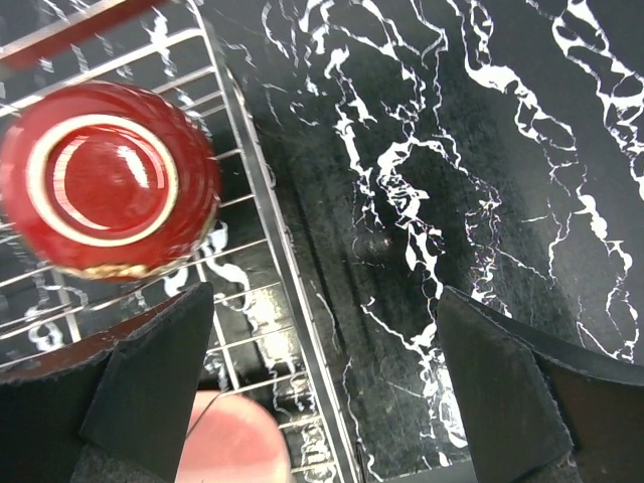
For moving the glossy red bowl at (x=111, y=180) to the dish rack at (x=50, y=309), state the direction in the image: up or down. down
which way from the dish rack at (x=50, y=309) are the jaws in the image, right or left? right
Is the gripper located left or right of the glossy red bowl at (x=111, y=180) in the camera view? right
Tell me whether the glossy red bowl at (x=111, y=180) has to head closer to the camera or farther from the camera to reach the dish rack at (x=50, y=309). farther
